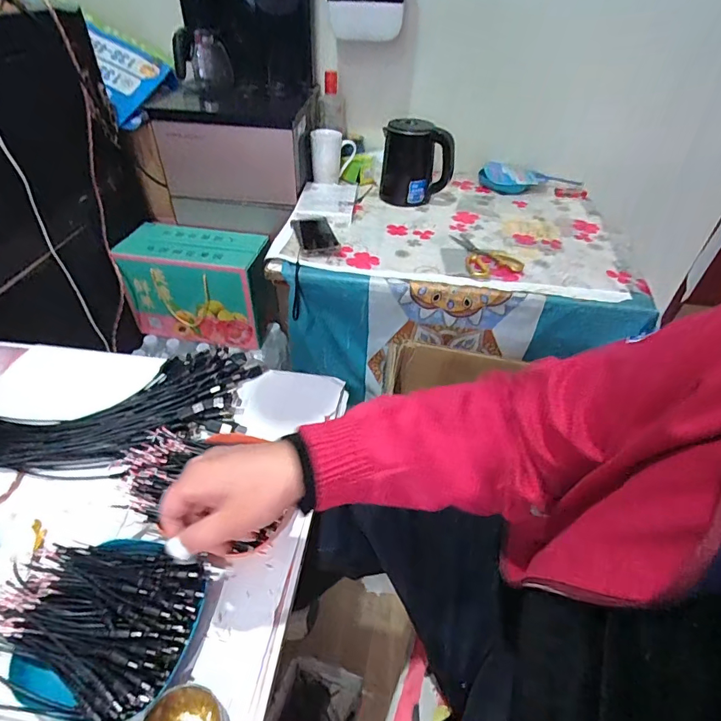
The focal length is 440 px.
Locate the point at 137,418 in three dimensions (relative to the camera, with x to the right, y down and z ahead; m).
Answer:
(-0.282, 0.074, 0.557)

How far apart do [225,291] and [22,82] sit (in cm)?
47.9

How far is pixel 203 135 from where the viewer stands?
0.955 m

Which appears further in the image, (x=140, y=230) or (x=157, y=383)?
(x=140, y=230)

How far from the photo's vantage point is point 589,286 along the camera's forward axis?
2.707ft

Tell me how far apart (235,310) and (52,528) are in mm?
649

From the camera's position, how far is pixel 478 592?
18.43 inches

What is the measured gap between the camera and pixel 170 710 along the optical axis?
0.349m

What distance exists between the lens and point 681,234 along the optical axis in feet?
4.780

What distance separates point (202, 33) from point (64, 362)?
2.473ft

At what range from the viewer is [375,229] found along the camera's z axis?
0.974 m

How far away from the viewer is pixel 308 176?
1099 millimetres

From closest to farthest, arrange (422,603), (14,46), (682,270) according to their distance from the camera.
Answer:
(422,603), (14,46), (682,270)

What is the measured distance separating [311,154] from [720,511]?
1.101 metres

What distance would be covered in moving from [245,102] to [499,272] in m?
0.756

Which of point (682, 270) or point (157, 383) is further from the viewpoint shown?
point (682, 270)

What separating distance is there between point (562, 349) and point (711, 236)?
3.106 feet

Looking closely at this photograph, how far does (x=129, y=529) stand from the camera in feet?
1.468

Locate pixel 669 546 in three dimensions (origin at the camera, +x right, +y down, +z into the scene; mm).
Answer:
(155, 93, 221)

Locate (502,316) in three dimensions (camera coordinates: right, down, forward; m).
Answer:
(0.267, -0.083, 0.830)

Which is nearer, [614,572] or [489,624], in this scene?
[614,572]

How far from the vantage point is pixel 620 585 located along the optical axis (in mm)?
236

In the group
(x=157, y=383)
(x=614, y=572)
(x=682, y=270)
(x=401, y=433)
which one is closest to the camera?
(x=614, y=572)
